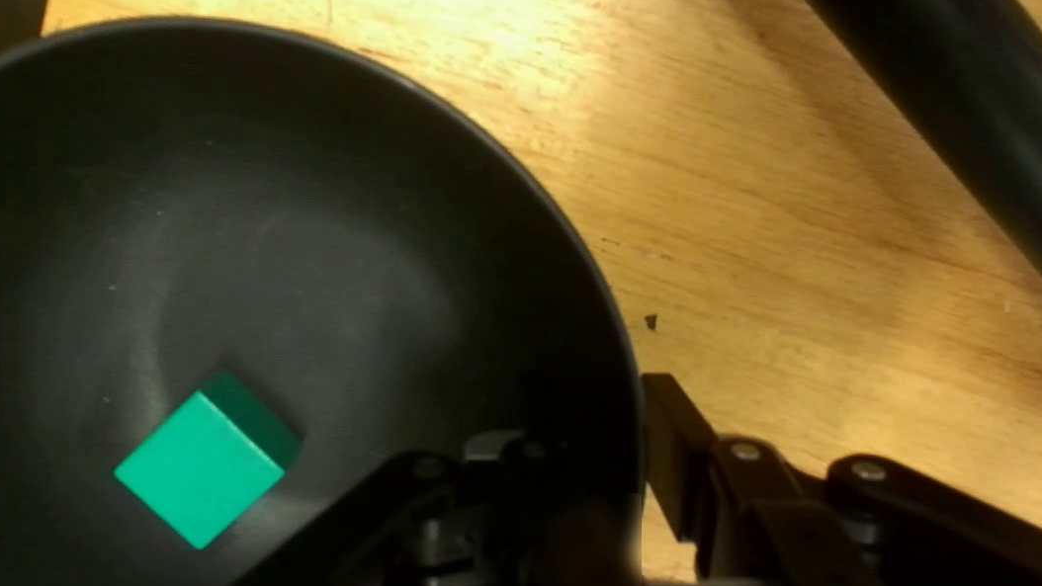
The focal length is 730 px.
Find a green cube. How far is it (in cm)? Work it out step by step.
Position in the image: (216, 454)
Edges: (156, 514), (266, 407)
Size in pixels = √((266 − 156)² + (514 − 407)²) = 153 px
Actual size ≈ 3.8 cm
Distance from the camera = focal length × actual size / size in pixels = 730 × 3.8 / 153 = 18.1 cm
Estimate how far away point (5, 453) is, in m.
0.177
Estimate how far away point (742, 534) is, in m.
0.105
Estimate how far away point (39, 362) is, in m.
0.180
